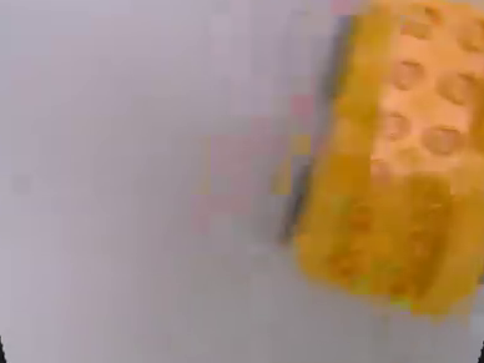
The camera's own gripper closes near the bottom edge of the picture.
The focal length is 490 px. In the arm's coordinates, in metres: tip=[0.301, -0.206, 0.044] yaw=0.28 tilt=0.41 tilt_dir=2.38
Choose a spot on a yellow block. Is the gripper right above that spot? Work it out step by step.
Yellow block: at (419, 144)
Going straight down, the gripper lands at: (289, 258)
Error right in the picture ≈ 0.037 m
Error up in the picture ≈ 0.039 m
Picture right, in the arm's axes = (cos(yaw), sin(yaw)) = (cos(0.28), sin(0.28)) = (0.961, 0.276)
Picture up, in the arm's axes = (-sin(yaw), cos(yaw)) = (-0.276, 0.961)
Move = error right × picture right + error up × picture up = 0.037 × (0.961, 0.276) + 0.039 × (-0.276, 0.961) = (0.025, 0.048) m
Target = tip + move = (0.301, -0.206) + (0.025, 0.048) = (0.326, -0.158) m
Distance to move = √(0.025² + 0.048²) = 0.054 m
Lined up (within 0.02 m)? 0.054 ≥ 0.02, so no
